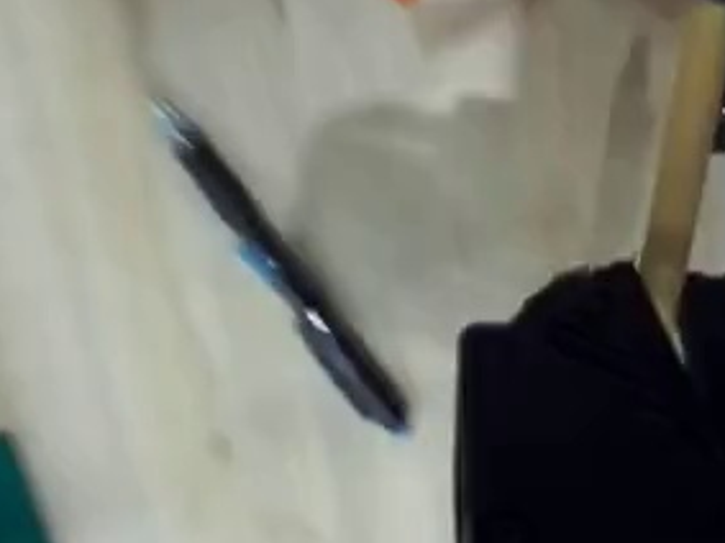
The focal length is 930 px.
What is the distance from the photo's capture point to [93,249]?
0.354m

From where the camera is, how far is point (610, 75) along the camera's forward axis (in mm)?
300

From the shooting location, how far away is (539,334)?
16.6cm

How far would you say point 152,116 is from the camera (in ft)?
1.090

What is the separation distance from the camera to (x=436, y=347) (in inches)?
13.51

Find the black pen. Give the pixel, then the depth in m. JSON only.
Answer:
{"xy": [277, 270], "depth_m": 0.337}

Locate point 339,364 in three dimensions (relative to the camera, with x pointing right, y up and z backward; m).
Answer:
(-0.008, -0.034, -0.343)

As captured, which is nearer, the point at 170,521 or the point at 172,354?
the point at 172,354

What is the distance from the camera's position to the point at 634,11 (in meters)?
0.292

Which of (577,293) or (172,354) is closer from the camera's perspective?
(577,293)

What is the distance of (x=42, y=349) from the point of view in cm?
37.2

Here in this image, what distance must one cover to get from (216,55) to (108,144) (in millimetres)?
52

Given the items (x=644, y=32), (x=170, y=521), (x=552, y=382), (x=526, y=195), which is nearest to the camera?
(x=552, y=382)

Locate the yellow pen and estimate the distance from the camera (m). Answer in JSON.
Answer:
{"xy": [687, 157], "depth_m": 0.182}

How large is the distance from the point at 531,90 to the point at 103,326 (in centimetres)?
18.3

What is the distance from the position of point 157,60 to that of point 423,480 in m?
0.183

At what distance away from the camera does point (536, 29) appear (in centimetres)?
29.9

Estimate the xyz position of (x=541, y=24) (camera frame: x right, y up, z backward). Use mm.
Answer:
(59, 81, -298)

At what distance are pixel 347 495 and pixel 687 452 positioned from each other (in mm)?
247
